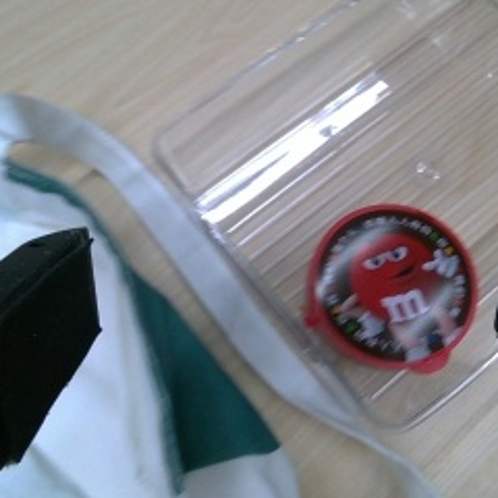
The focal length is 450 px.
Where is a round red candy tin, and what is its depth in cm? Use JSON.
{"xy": [393, 274], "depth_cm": 17.6}
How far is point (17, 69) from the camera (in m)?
0.31
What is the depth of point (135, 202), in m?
0.27
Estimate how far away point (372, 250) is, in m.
0.18
